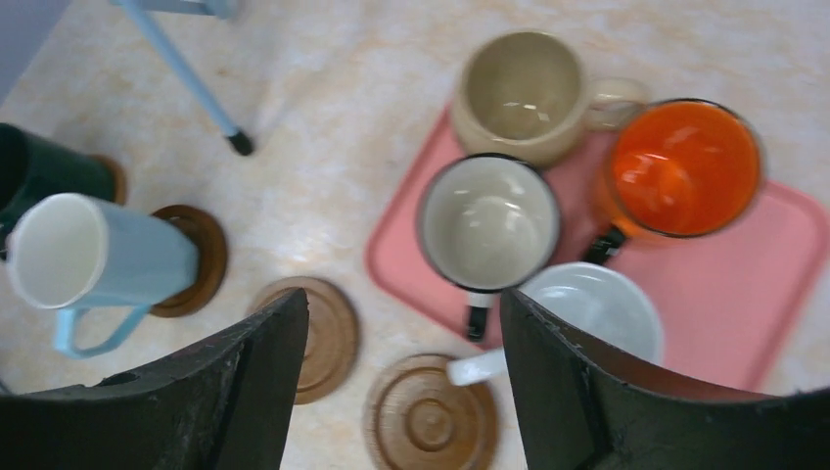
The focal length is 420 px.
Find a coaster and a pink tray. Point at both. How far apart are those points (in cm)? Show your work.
Coaster: pixel (431, 420), depth ≈ 33.7 cm
Pink tray: pixel (727, 283), depth ≈ 31.6 cm
Gap in the image plane ≈ 24.9 cm
Depth gap = 33.7 − 31.6 = 2.1 cm
Distance = √(gap in the image plane² + depth gap²) = √(24.9² + 2.1²) = 25.0 cm
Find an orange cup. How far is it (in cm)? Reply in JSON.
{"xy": [681, 171], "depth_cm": 32.2}
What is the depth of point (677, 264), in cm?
32.5
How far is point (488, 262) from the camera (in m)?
0.345
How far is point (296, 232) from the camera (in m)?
0.394
